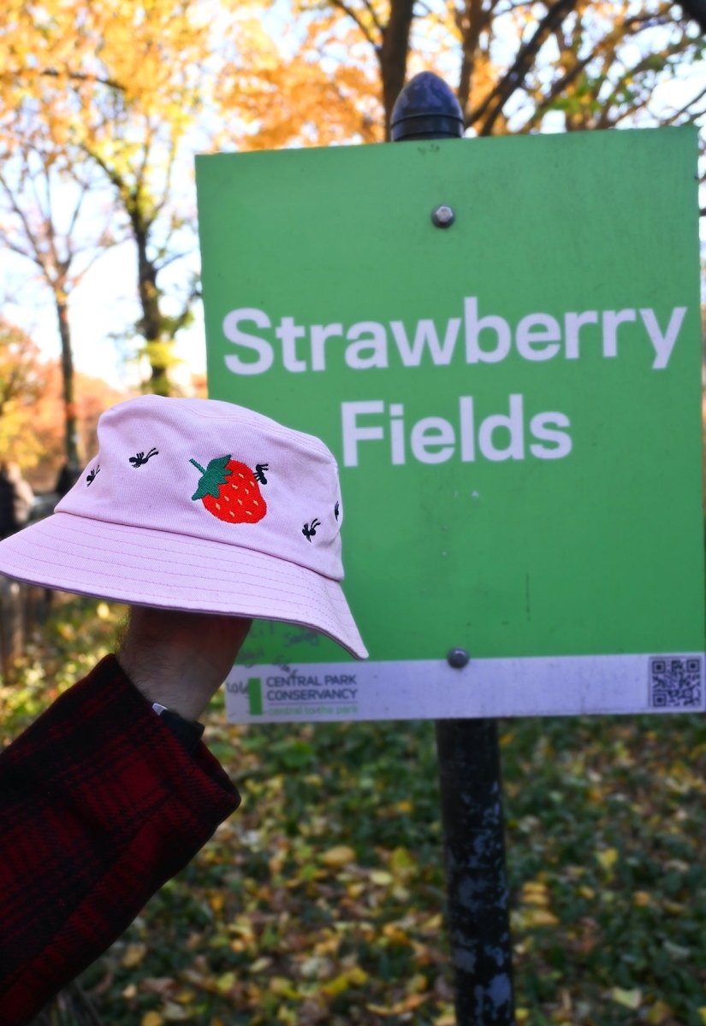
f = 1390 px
How far away from the viewer does the sign post cap sit? 4ft.
How far is the sign post cap located at (426, 109) from the point at (689, 681)? 2ft.
i need the depth for the point at (281, 207) 4ft.
what depth is the embroidered strawberry at 3ft.
How much distance separates the camera from the point at (329, 669)? 4ft.
